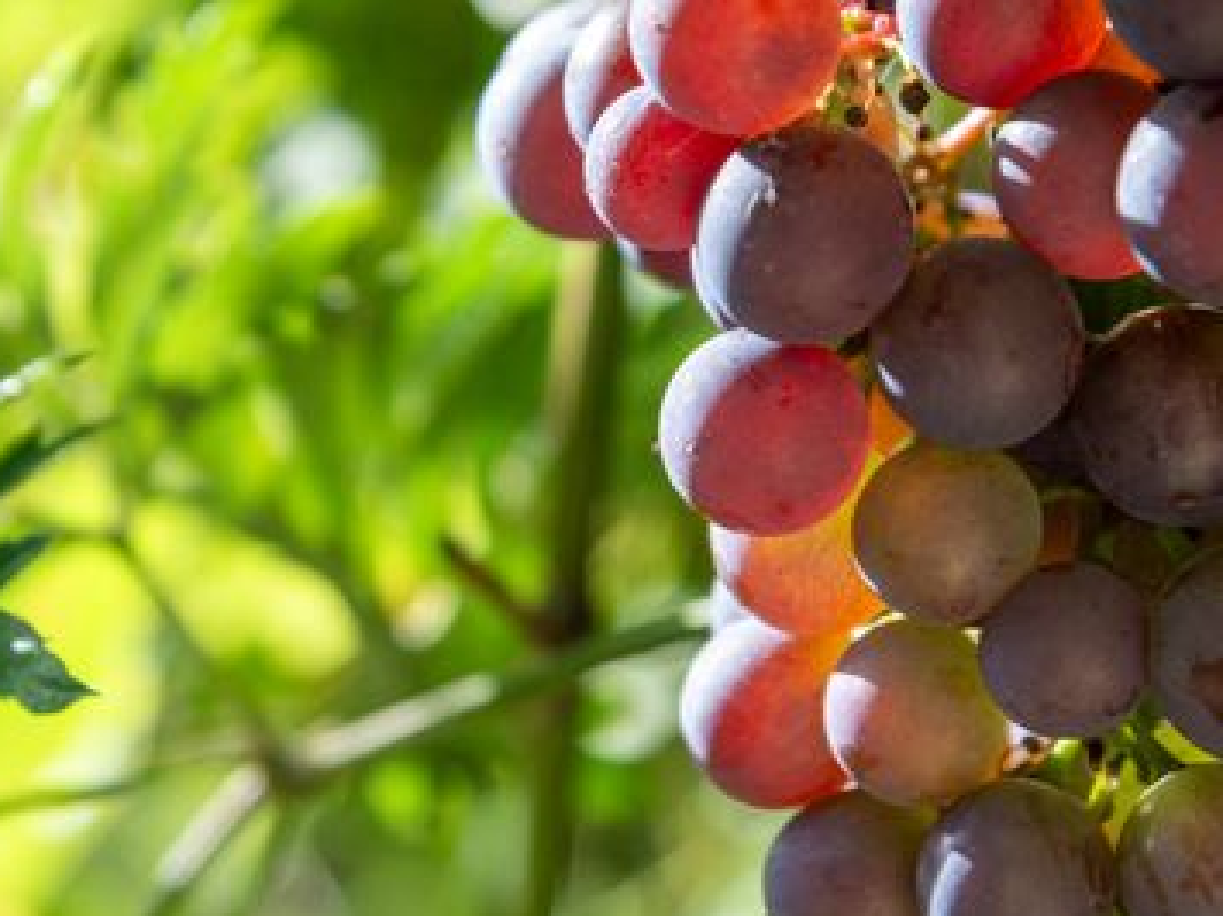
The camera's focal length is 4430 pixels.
> The ripening grape at x=535, y=125 — how long is it? No need to be exact. Reply in plain English.
It measures roughly 2 centimeters.
